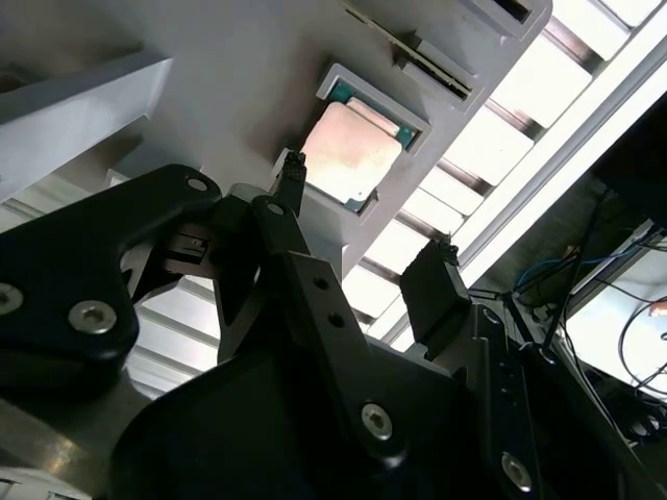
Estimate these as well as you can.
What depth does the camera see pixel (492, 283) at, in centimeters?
133.0 cm
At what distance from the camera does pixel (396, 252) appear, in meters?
0.263 m
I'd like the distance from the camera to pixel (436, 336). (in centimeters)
12.4 cm
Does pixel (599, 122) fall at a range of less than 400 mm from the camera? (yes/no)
Yes
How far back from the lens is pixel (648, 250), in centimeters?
109.0 cm
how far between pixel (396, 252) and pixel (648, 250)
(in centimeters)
115.4 cm
